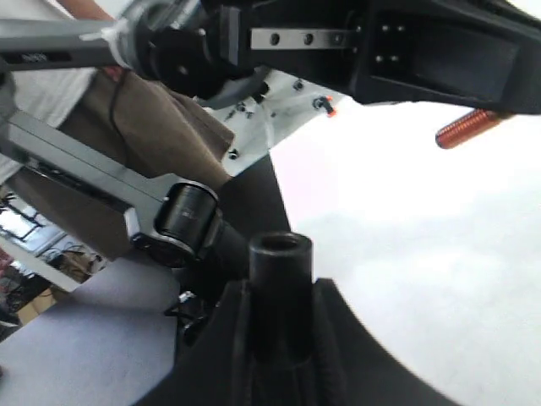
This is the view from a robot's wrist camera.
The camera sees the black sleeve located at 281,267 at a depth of 10.4 cm.
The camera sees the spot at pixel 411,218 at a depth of 47.6 cm.
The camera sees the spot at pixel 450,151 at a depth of 50.5 cm.
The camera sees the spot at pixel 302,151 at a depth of 71.1 cm.
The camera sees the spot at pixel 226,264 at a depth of 52.7 cm.
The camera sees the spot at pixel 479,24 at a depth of 13.0 cm.
